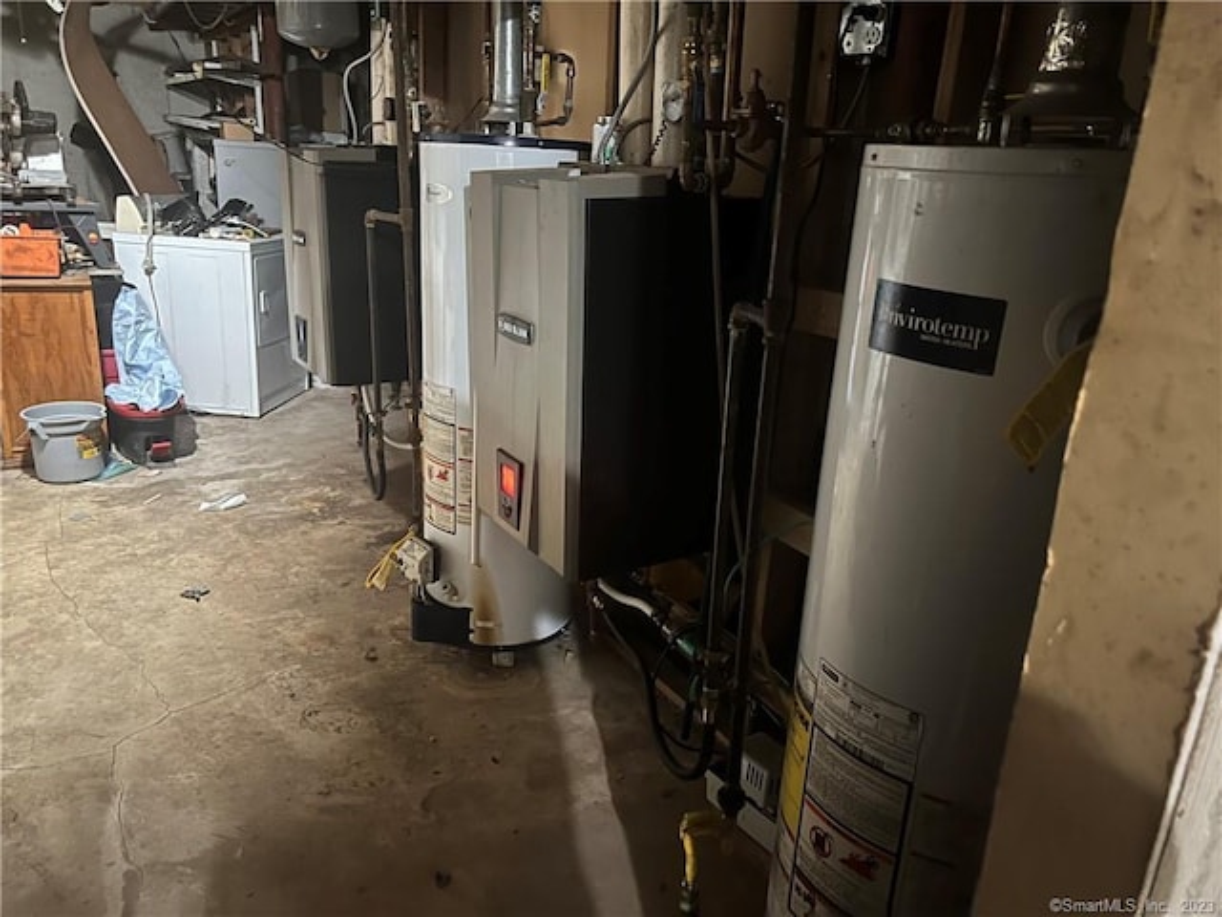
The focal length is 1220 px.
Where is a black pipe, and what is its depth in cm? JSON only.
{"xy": [724, 509], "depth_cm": 217.5}
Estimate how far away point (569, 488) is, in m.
2.224
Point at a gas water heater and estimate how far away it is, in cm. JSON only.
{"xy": [447, 432], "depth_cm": 271.0}
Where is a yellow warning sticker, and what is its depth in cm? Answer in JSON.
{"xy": [797, 755], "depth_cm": 179.0}
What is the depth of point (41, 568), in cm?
327.4
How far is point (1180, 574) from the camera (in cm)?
120.2
